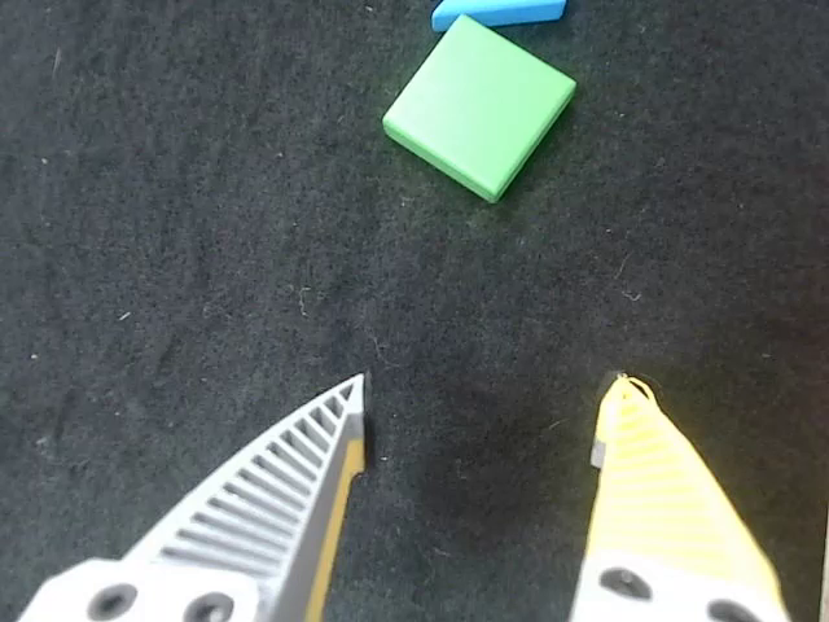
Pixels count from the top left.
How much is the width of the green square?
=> 3.6 cm
